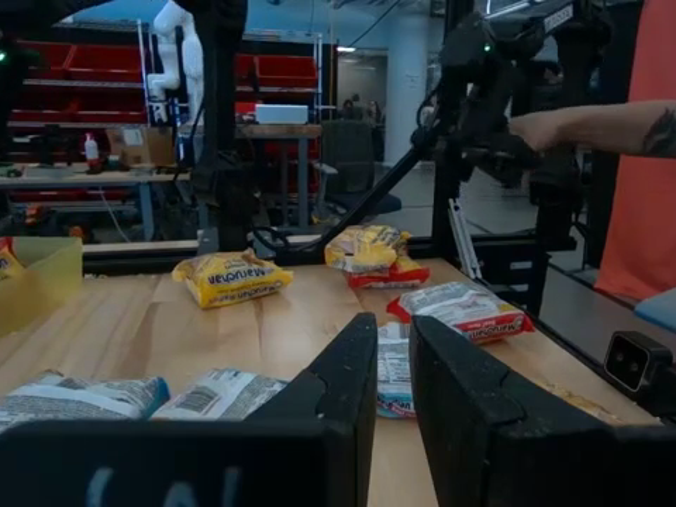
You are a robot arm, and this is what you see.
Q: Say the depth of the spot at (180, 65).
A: 2.61 meters
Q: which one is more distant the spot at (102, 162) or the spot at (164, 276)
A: the spot at (102, 162)
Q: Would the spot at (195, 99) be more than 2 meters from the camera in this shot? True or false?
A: true
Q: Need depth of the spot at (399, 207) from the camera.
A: 3.39 meters
